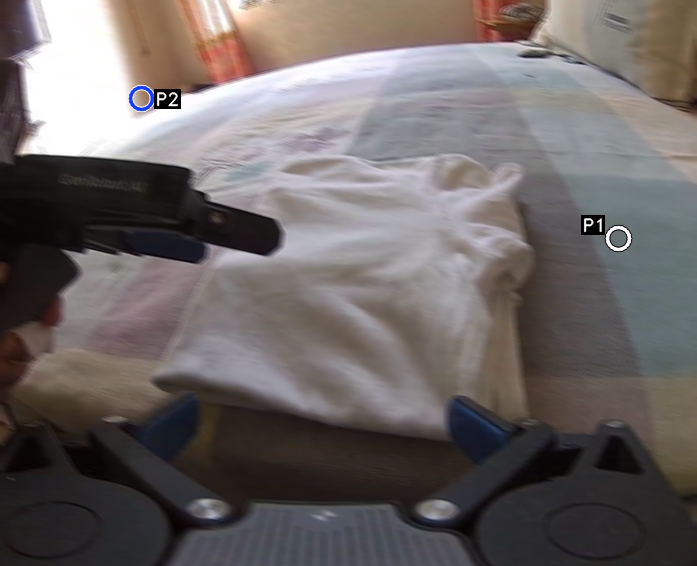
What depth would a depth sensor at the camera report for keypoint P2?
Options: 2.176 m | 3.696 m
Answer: 2.176 m
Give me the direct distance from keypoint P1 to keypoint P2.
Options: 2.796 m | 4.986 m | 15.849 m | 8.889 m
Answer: 2.796 m
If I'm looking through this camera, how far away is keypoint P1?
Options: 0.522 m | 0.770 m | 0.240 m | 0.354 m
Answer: 0.240 m
